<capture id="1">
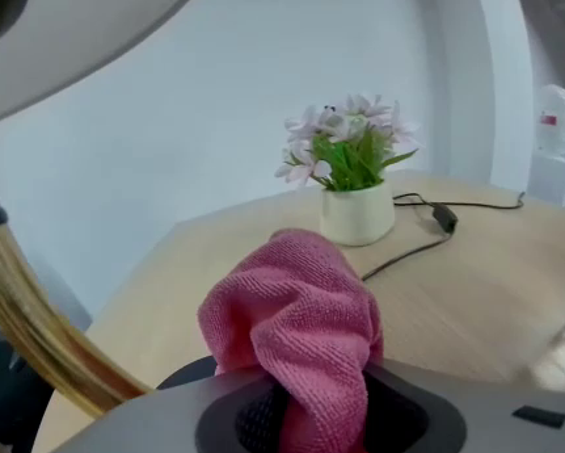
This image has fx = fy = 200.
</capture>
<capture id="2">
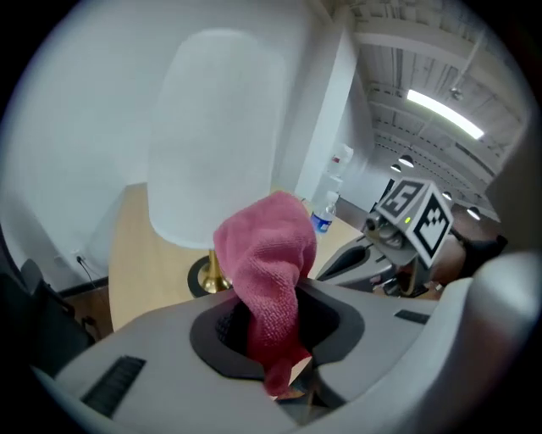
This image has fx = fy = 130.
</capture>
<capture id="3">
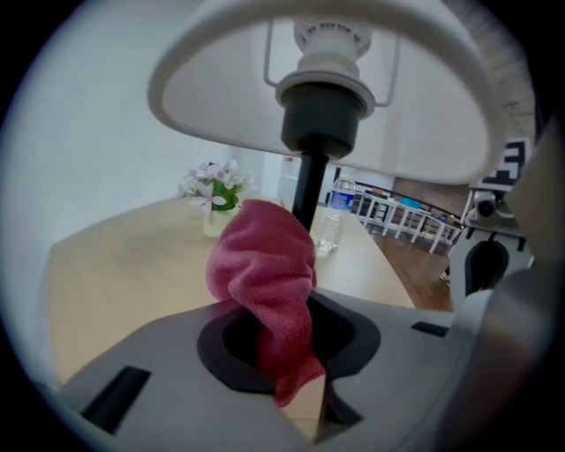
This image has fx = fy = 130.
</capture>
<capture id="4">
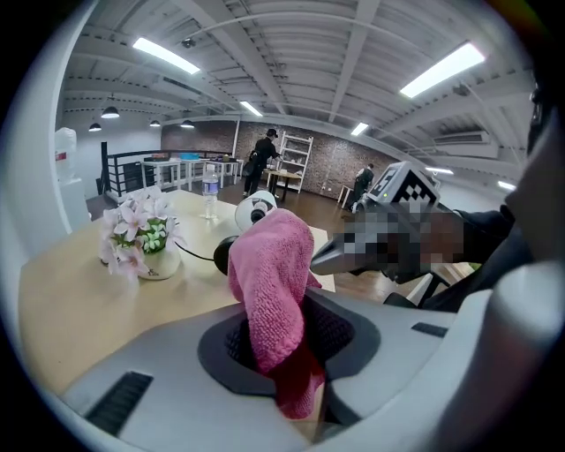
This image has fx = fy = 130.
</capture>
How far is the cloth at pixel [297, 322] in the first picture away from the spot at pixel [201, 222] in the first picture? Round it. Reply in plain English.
The estimated distance from the spot at pixel [201, 222] in the first picture to the cloth at pixel [297, 322] in the first picture is 0.62 m.
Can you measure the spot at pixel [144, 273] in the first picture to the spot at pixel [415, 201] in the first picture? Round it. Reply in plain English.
The 3D distance between the spot at pixel [144, 273] in the first picture and the spot at pixel [415, 201] in the first picture comes to 0.59 m.
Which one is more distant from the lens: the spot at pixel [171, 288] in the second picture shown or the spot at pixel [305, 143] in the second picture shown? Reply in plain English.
Comparing how far the spot at pixel [171, 288] in the second picture shown and the spot at pixel [305, 143] in the second picture shown are from the camera, the farther is the spot at pixel [305, 143] in the second picture shown.
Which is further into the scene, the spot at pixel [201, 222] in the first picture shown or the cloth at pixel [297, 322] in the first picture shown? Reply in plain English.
Comparing the cloth at pixel [297, 322] in the first picture shown and the spot at pixel [201, 222] in the first picture shown, the more distant object is the spot at pixel [201, 222] in the first picture shown.
